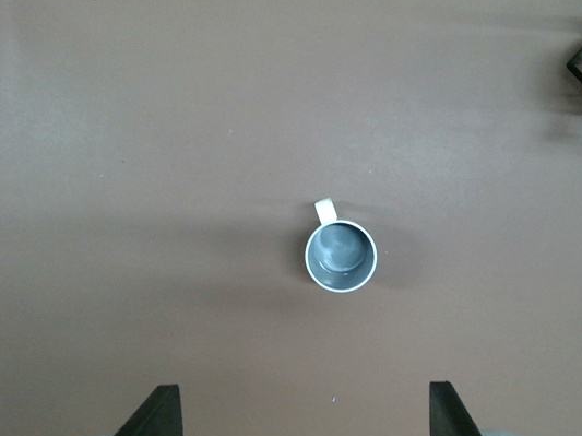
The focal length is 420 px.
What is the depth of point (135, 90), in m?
0.559
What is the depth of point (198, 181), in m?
0.571
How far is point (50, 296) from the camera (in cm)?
59.2
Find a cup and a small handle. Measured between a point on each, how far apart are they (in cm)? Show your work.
Cup: pixel (340, 249), depth ≈ 57.0 cm
Small handle: pixel (325, 207), depth ≈ 56.8 cm
Difference across the image ≈ 6.0 cm
Depth difference = 57.0 − 56.8 = 0.2 cm
Straight-line distance = √(difference across the image² + depth difference²) = √(6.0² + 0.2²) = 6.0 cm
